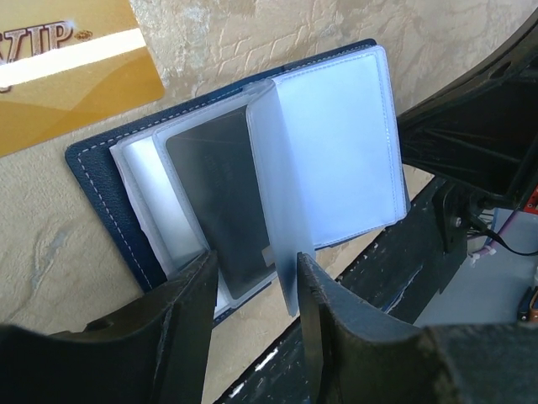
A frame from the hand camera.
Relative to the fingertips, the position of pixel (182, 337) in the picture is lower.
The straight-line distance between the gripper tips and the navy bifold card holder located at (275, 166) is 43 millimeters.
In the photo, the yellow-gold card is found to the left of the gripper.
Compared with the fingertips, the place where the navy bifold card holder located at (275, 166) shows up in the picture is higher.
